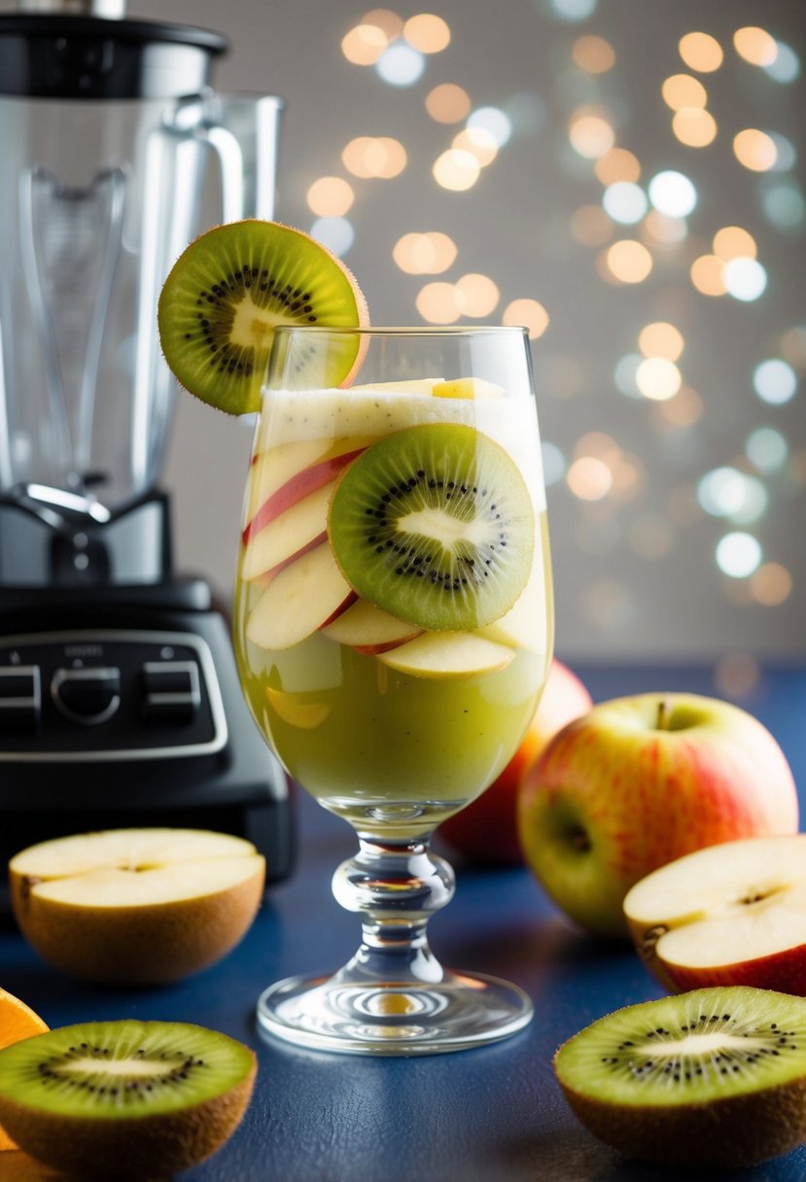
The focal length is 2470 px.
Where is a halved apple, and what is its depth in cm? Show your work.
Pixel: (136, 902)
Edge pixels: (13, 907), (262, 892)
Size in pixels = √((262 - 13)² + (907 - 892)²) = 249 px
Physical size ≈ 6.3 cm
Depth = focal length × physical size / size in pixels = 2470 × 6.3 / 249 = 62.5 cm
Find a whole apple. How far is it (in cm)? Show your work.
Pixel: (646, 797)
Edge pixels: (525, 853), (773, 740)
Size in pixels = √((773 - 525)² + (853 - 740)²) = 273 px
Physical size ≈ 7.5 cm
Depth = focal length × physical size / size in pixels = 2470 × 7.5 / 273 = 67.9 cm
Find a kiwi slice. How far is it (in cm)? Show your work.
Pixel: (434, 527)
Edge pixels: (363, 452), (509, 606)
Size in pixels = √((509 - 363)² + (606 - 452)²) = 212 px
Physical size ≈ 5.0 cm
Depth = focal length × physical size / size in pixels = 2470 × 5.0 / 212 = 58.3 cm
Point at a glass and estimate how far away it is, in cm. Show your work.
Pixel: (395, 645)
Edge pixels: (389, 1054), (395, 332)
Size in pixels = √((395 - 389)² + (1054 - 332)²) = 722 px
Physical size ≈ 17.3 cm
Depth = focal length × physical size / size in pixels = 2470 × 17.3 / 722 = 59.2 cm
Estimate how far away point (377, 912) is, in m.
0.615
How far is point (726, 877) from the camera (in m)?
0.626
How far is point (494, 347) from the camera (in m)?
0.596
